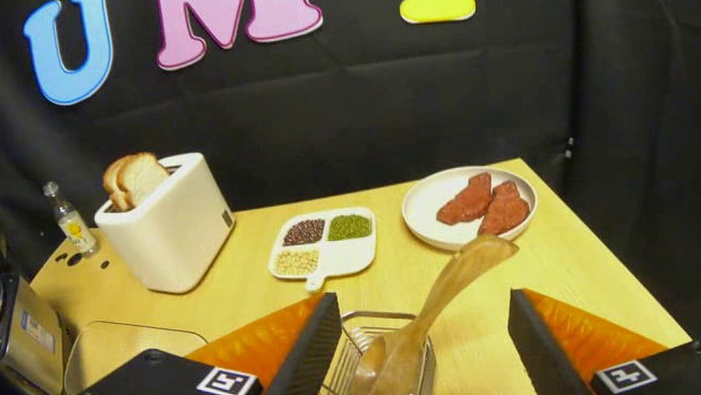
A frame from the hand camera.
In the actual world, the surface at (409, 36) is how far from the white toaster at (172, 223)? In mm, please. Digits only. 560
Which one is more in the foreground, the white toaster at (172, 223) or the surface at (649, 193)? white toaster at (172, 223)
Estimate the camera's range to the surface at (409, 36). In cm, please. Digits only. 59.2
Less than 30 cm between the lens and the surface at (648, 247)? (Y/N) N
